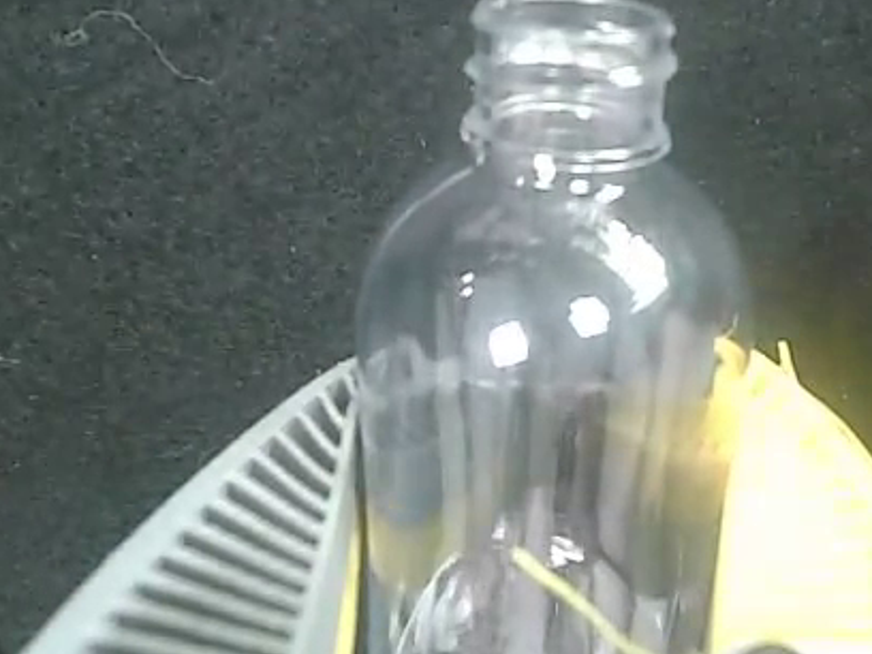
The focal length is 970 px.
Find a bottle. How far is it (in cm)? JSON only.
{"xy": [496, 499], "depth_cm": 10.7}
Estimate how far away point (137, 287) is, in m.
0.15
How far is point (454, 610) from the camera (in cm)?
10.9
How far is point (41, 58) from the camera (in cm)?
14.6
